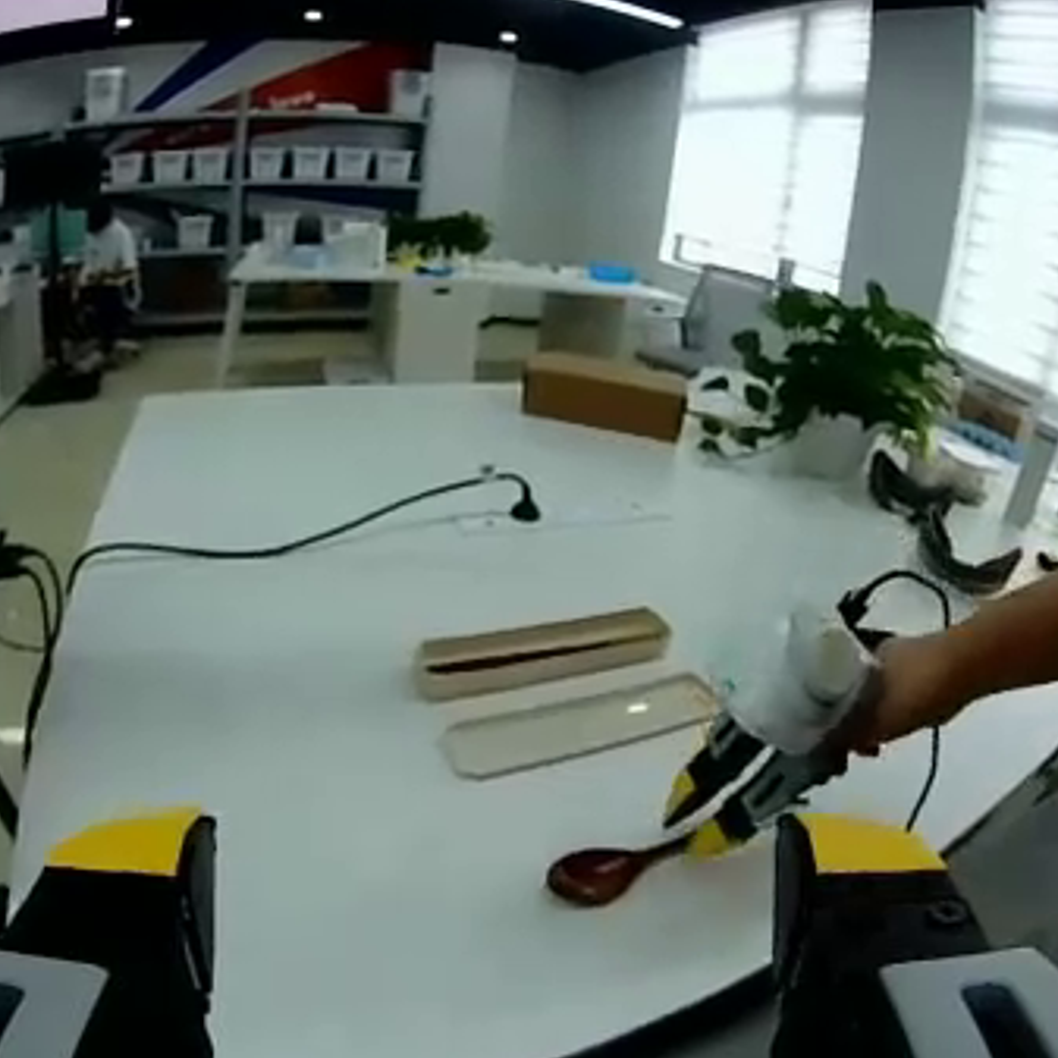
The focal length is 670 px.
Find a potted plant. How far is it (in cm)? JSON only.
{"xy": [855, 372], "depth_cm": 104.9}
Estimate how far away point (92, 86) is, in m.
4.197
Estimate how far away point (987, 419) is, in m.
1.703
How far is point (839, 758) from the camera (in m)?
0.328
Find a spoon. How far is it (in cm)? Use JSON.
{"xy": [591, 874], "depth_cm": 37.3}
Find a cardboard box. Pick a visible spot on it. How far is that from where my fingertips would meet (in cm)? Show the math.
Where the fingertips would meet: at (508, 774), depth ≈ 12.4 cm
Cardboard box: at (579, 387), depth ≈ 119.9 cm
Forward = object depth - fingertip depth = 119.9 - 12.4 = 107.5 cm
Right of the fingertips ≈ 10.9 cm
Down from the fingertips ≈ -28.9 cm
Distance = √(forward² + right² + down²) = √(107.5² + 10.9² + (-28.9)²) = 111.8 cm
